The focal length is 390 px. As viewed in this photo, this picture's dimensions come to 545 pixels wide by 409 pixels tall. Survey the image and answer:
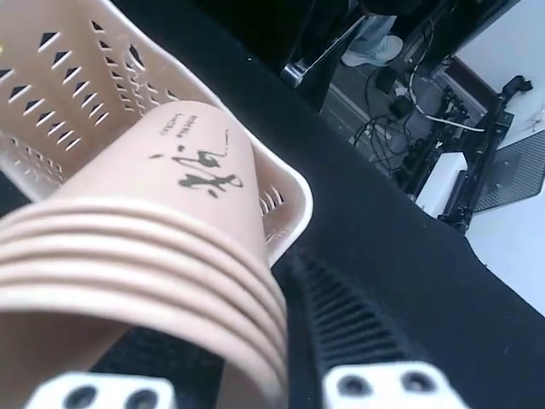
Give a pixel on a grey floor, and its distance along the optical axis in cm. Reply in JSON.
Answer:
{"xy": [348, 93], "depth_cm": 95.0}

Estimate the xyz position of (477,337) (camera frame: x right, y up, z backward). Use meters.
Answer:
(0.208, -0.138, -0.385)

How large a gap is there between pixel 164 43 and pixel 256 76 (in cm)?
8.8

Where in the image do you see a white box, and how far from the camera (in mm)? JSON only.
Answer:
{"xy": [444, 182], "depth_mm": 847}

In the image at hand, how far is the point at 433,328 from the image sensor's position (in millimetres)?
369

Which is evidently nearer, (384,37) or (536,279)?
(536,279)

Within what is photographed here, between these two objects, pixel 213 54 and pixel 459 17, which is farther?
pixel 459 17

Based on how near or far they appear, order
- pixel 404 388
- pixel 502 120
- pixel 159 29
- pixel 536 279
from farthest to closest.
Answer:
1. pixel 502 120
2. pixel 536 279
3. pixel 159 29
4. pixel 404 388

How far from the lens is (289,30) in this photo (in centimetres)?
42.5

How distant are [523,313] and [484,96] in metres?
0.758

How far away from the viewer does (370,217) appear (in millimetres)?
374

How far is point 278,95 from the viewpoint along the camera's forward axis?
14.63 inches

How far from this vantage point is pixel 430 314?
1.220ft

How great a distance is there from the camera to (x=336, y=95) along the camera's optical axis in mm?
937

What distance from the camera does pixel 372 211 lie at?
1.238 ft

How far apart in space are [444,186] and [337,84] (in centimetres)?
34.4

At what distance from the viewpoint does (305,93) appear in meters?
0.586

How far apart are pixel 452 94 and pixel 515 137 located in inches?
8.15

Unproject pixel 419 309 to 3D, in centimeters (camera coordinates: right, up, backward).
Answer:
(14.4, -10.5, -36.9)
